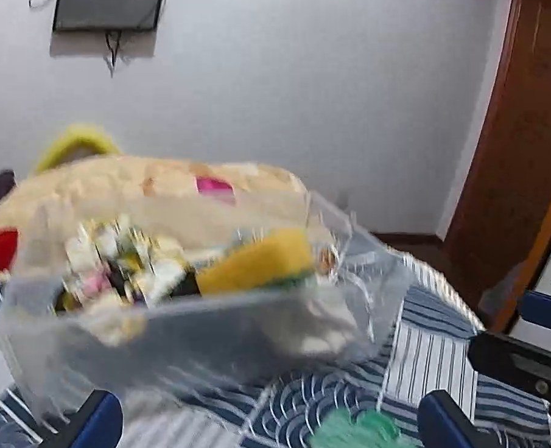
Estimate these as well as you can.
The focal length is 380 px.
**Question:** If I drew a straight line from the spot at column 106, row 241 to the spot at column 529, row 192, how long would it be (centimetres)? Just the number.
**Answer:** 212.3

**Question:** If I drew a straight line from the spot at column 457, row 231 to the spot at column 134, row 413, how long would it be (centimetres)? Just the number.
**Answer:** 239.9

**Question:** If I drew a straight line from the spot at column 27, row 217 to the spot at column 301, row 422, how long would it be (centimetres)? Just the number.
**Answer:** 58.8

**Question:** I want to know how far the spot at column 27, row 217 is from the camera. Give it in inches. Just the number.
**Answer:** 21.8

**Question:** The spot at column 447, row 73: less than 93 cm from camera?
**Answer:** Nope

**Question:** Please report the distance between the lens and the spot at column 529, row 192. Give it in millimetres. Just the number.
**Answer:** 1710

